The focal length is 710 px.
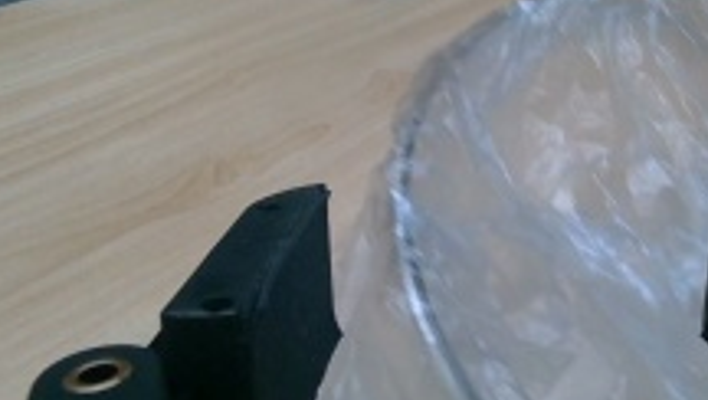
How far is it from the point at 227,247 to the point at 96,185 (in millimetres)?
277

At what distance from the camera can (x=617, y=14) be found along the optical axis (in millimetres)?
174

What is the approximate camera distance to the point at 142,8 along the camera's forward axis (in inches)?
16.85

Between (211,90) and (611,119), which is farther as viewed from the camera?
(211,90)

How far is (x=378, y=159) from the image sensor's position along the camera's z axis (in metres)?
0.353

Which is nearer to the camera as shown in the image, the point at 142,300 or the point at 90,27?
the point at 142,300

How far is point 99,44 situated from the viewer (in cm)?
40.7

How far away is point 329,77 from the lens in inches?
15.44

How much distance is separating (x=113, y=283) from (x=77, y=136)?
0.300 feet

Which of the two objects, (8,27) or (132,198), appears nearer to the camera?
(132,198)

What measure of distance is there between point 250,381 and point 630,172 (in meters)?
0.137

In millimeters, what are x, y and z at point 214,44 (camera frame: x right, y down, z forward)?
(-75, -86, 409)

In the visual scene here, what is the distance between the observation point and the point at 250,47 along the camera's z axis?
407 mm

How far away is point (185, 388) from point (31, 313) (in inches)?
9.92

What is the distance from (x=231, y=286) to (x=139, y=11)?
0.386m

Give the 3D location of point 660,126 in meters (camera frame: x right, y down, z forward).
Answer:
(0.081, -0.020, 0.180)

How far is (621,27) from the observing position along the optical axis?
0.574 ft

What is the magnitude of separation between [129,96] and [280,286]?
32.5 centimetres

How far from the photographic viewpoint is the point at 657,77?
17.9cm

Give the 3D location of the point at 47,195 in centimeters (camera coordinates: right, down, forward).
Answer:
(-13.4, -0.2, 33.7)

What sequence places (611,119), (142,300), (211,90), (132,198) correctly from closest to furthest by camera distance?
(611,119)
(142,300)
(132,198)
(211,90)

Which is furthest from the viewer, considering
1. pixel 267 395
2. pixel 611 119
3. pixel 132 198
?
pixel 132 198

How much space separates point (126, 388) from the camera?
6.6 centimetres
